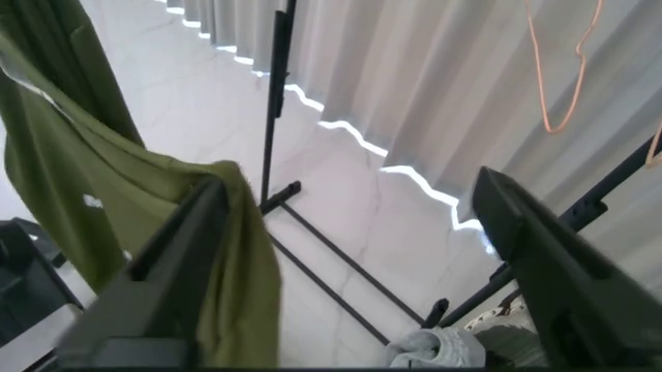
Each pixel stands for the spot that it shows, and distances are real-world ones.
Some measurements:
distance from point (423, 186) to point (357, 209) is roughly 0.37 metres
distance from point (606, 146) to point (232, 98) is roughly 1.56 metres
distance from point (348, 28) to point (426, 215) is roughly 0.87 metres
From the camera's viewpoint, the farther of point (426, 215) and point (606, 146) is point (426, 215).
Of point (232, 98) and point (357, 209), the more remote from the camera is point (232, 98).
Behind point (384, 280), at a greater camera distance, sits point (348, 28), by 0.20 metres.
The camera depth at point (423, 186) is 1.56 metres.
